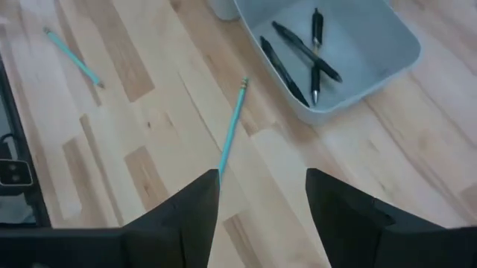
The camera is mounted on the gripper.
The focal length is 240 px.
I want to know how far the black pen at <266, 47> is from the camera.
35.3cm

